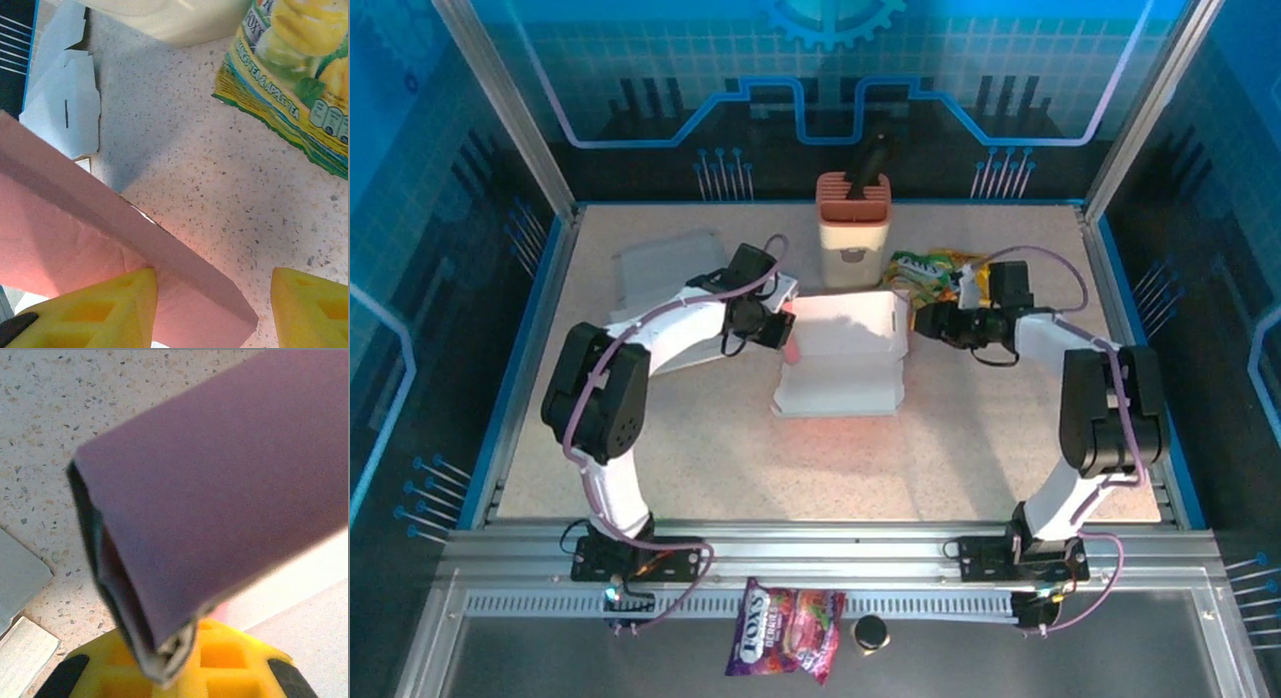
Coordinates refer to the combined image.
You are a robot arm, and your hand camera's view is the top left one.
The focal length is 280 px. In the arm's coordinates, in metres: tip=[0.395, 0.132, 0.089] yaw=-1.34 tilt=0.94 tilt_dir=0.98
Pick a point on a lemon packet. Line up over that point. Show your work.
Lemon packet: pixel (332, 79)
Spot straight below the gripper: (314, 259)
Error right in the image ~ 0.029 m
Error up in the image ~ 0.077 m
Image right, in the arm's axes = (cos(yaw), sin(yaw)) = (cos(-1.34), sin(-1.34)) = (0.229, -0.973)
Image up, in the arm's axes = (-sin(yaw), cos(yaw)) = (0.973, 0.229)
Move = error right * image right + error up * image up = 0.029 * (0.229, -0.973) + 0.077 * (0.973, 0.229) = (0.082, -0.011) m
Target = tip + move = (0.395, 0.132) + (0.082, -0.011) = (0.477, 0.121) m
Distance to move = sqrt(0.082**2 + (-0.011)**2) = 0.083 m
Already lined up (within 0.02 m)? 0.083 >= 0.02, so no
